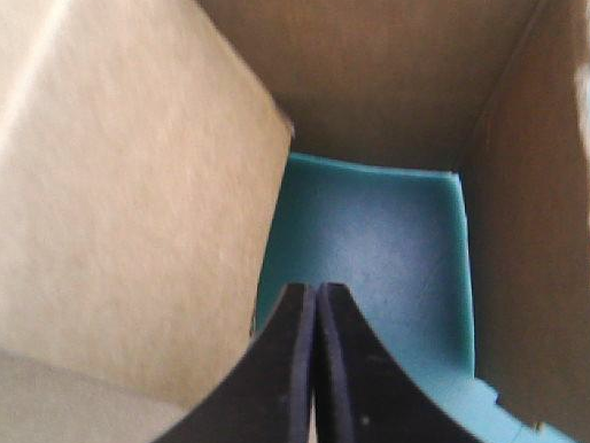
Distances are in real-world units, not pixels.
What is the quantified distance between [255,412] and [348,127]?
0.629ft

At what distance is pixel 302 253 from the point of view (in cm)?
30.2

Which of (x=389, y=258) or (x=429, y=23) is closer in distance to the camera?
(x=429, y=23)

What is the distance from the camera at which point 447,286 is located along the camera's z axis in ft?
0.953

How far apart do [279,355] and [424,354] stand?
0.213 m

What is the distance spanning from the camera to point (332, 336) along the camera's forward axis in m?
0.096

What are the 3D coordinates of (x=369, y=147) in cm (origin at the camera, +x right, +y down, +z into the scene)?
(3.6, -3.6, 27.3)

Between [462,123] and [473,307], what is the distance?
10.1 centimetres

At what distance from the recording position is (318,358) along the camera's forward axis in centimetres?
10.2

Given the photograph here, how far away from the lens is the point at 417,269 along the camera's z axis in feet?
0.964

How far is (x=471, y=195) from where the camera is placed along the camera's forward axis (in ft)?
0.877

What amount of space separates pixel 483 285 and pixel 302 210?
10.0 centimetres

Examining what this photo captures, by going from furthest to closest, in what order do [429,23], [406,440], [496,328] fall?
[496,328], [429,23], [406,440]

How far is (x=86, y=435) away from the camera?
29.6cm

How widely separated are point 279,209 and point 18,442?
174 millimetres

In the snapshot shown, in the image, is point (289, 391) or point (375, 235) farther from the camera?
point (375, 235)

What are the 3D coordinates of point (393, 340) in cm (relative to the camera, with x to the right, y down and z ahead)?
(4.9, 5.9, 29.1)

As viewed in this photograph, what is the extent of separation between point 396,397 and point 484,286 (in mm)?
191

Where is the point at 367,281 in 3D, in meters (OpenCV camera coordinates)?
(0.038, 0.031, 0.296)

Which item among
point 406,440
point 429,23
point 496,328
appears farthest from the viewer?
point 496,328

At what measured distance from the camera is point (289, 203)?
306 mm

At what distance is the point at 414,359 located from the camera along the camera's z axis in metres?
0.288

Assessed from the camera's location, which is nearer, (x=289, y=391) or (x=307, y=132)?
(x=289, y=391)
